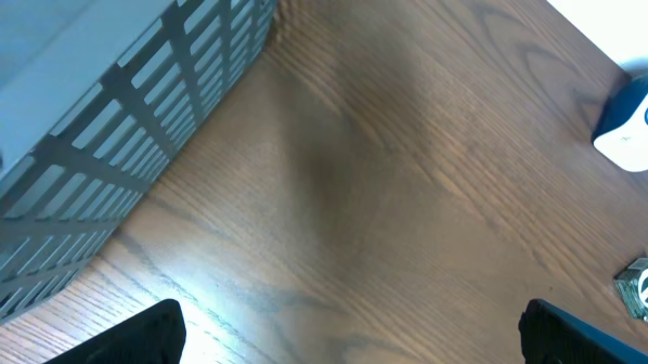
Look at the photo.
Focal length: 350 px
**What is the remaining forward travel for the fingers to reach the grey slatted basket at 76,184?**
0.098 metres.

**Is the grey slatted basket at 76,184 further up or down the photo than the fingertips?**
Up.

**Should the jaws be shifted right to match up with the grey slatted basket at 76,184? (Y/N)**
N.

